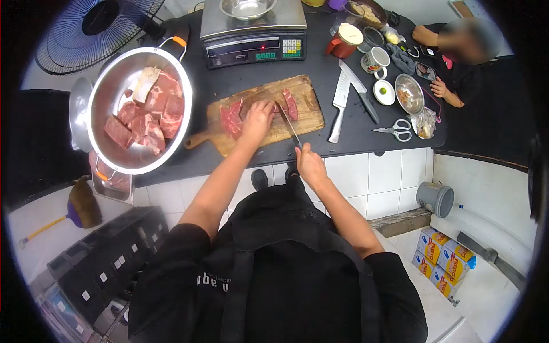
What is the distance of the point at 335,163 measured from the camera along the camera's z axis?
1.367 meters

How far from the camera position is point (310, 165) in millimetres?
435

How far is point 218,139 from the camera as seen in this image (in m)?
0.539

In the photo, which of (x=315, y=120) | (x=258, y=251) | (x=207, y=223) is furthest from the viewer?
(x=315, y=120)

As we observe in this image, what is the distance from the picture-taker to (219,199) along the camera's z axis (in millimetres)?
343

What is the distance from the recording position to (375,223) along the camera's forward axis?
4.580ft

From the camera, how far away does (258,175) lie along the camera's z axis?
1324mm

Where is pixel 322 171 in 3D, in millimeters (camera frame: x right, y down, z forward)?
(124, -20, 435)

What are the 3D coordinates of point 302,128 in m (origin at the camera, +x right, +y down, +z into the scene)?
(0.090, -0.161, 0.533)

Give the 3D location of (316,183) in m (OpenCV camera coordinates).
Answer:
(0.104, 0.011, 0.417)

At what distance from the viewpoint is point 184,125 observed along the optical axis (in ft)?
1.406

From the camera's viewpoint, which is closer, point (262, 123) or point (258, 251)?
point (258, 251)

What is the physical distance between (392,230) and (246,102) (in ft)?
5.156

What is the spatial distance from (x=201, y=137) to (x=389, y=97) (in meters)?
0.698

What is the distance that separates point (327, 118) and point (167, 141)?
1.727 feet

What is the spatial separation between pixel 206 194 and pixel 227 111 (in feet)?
0.993

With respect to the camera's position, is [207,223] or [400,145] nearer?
[207,223]

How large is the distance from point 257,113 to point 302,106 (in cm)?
16.8

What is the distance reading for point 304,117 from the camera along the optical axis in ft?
1.723

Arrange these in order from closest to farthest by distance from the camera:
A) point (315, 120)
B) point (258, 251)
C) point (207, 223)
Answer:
1. point (258, 251)
2. point (207, 223)
3. point (315, 120)

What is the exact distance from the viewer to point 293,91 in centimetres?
50.7

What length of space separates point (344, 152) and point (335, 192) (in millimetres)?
232

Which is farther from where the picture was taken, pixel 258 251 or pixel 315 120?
pixel 315 120
